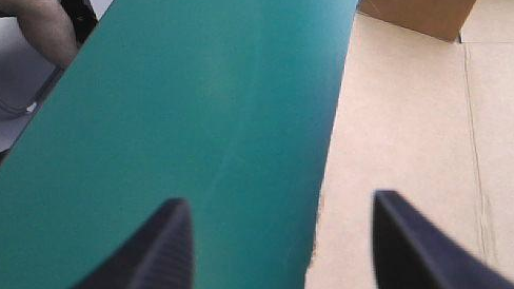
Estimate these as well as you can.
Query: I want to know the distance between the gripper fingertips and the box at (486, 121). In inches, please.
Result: about 12 inches
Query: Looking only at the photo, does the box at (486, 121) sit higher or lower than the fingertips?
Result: higher
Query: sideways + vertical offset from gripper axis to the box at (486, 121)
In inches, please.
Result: right by 6 inches; down by 3 inches
